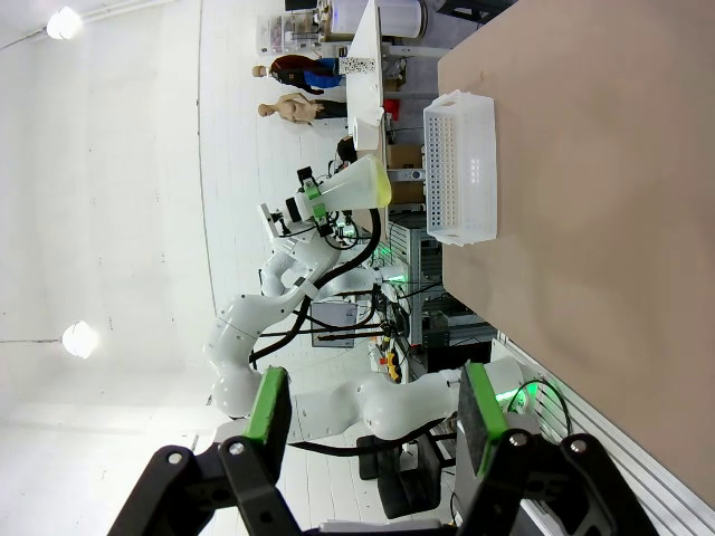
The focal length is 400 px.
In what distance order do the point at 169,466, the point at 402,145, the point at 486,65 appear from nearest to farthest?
the point at 169,466, the point at 486,65, the point at 402,145

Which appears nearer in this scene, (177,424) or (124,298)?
(177,424)

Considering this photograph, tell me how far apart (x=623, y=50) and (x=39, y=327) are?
5.966m

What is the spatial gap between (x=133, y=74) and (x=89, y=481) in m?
4.288

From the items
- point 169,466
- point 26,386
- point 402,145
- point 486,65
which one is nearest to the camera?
point 169,466

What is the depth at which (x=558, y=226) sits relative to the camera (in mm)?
535

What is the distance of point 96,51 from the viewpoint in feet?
11.720

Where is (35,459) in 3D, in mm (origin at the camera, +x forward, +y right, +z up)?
(2738, -3173, -1810)

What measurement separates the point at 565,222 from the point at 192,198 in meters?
4.398

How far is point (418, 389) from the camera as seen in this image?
848 millimetres

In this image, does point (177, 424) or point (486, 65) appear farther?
point (177, 424)

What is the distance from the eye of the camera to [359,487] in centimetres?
300.2

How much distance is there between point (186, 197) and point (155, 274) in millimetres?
981

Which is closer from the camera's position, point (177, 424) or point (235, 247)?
point (177, 424)

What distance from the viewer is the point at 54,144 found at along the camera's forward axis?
3.713 meters

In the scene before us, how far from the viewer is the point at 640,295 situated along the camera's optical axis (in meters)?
0.379

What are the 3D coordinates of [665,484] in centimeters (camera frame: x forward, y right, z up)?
(42.8, 46.7, -31.9)

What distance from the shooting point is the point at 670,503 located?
0.406 meters

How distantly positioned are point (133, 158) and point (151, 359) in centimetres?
245.5

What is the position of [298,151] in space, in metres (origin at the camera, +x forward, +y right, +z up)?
(4.368, -0.674, 1.385)

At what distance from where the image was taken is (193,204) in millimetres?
4279

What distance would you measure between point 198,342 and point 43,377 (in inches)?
92.07

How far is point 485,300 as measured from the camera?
80.0cm
